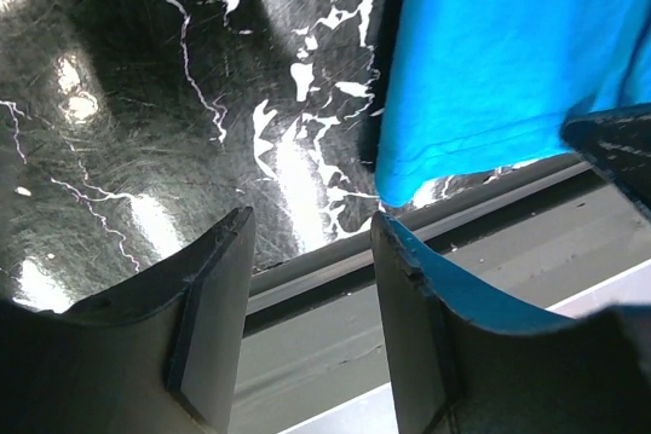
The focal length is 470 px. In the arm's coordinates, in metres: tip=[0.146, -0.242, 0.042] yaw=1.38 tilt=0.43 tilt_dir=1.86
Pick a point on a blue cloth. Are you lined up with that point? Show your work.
Blue cloth: pixel (554, 3)
Going straight down, the gripper lands at: (280, 160)
Offset right in the image ≈ 0.100 m
Offset up in the image ≈ 0.049 m
Image right, in the arm's axes = (cos(yaw), sin(yaw)) = (cos(1.38), sin(1.38)) = (0.190, 0.982)
Image up, in the arm's axes = (-sin(yaw), cos(yaw)) = (-0.982, 0.190)
Move = offset right × image right + offset up × image up = 0.100 × (0.190, 0.982) + 0.049 × (-0.982, 0.190) = (-0.029, 0.108) m
Target = tip + move = (0.146, -0.242) + (-0.029, 0.108) = (0.117, -0.134) m
Distance to move = √((-0.029)² + 0.108²) = 0.112 m
Lined up (within 0.02 m)? 0.112 ≥ 0.02, so no
